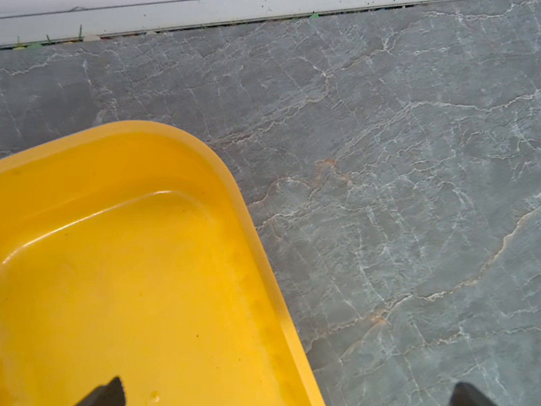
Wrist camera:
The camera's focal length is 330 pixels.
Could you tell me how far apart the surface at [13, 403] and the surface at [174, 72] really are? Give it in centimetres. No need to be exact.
21 cm
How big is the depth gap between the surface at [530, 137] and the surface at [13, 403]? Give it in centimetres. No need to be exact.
7 cm
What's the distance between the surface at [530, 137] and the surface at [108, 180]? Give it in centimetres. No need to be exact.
30 cm
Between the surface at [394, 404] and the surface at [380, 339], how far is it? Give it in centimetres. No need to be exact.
4 cm
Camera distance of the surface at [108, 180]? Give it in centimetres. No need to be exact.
18 cm
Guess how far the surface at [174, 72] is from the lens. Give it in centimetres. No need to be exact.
24 cm
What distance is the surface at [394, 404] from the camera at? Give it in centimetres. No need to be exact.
20 cm
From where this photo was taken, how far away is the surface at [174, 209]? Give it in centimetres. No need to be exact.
21 cm
